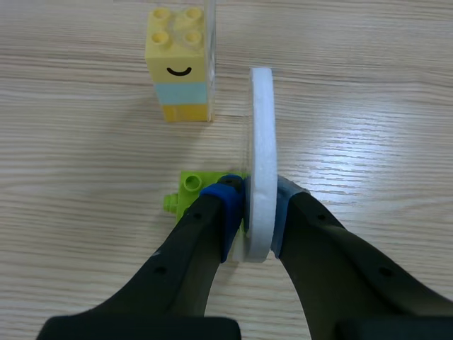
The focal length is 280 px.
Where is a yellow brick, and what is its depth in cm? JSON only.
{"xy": [175, 37], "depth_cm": 13.9}
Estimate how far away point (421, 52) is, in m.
0.216
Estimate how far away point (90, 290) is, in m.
0.153
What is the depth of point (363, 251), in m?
0.090
